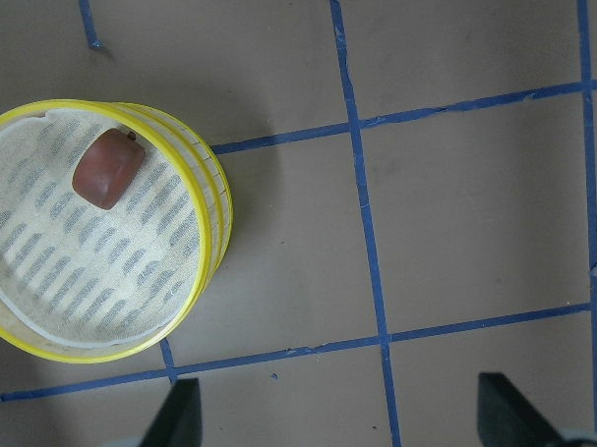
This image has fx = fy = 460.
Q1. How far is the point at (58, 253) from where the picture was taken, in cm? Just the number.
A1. 41.6

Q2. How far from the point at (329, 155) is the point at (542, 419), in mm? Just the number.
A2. 374

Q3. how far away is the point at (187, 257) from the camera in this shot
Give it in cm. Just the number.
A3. 40.9

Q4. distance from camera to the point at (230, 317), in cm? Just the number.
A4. 50.5

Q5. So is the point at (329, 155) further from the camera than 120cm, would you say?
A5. no

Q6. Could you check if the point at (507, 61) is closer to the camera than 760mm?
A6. yes

